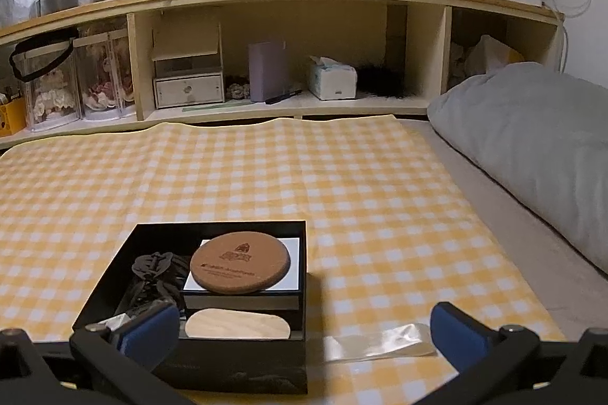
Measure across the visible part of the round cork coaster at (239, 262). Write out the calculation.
True span ≈ 9.7 cm
Edge pixels: (190, 269), (289, 256)
Span in pixels = sqrt((289 - 190)^2 + (269 - 256)^2) = 100 px
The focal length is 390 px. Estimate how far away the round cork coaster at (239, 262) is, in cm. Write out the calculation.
Depth = focal length * true span / span in pixels = 390 * 9.7 / 100 = 37.8 cm
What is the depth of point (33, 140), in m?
0.773
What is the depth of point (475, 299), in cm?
39.0
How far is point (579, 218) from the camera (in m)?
0.434
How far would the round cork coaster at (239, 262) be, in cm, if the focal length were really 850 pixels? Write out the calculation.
Depth = focal length * true span / span in pixels = 850 * 9.7 / 100 = 82.5 cm
